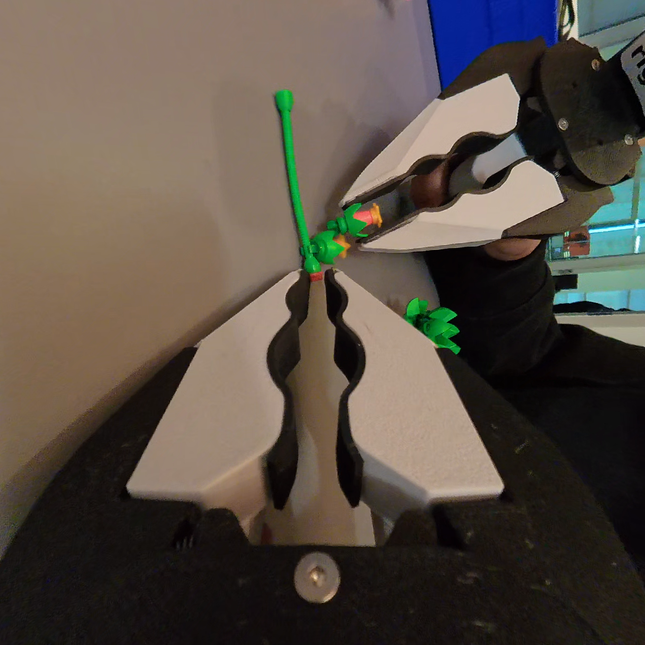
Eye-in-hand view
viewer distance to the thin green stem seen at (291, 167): 14.5 cm
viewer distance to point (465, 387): 8.6 cm
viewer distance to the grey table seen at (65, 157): 8.0 cm
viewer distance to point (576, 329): 40.2 cm
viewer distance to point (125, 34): 9.2 cm
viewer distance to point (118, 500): 6.4 cm
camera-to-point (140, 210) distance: 9.4 cm
